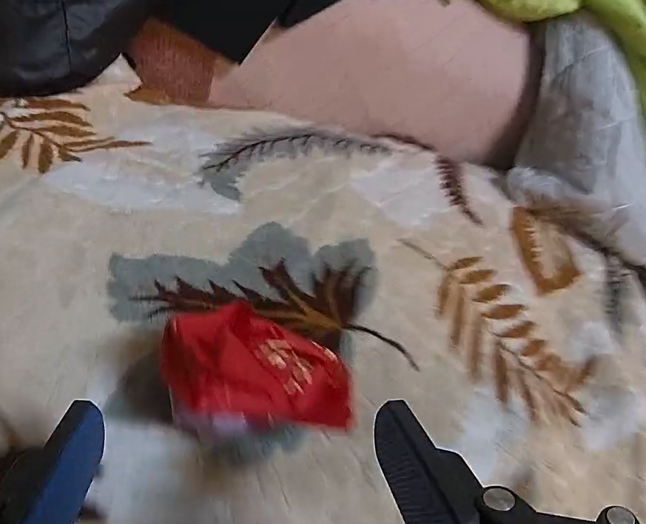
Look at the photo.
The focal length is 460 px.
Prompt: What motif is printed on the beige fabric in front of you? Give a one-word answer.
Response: Leaves

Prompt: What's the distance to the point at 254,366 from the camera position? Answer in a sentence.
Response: Relative to the camera, the point at 254,366 sits at a depth of 15.1 cm.

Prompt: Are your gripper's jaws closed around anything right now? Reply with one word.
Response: No

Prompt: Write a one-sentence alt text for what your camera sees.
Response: A crumpled red item lies on leaf-print fabric between the open jaws of a gripper.

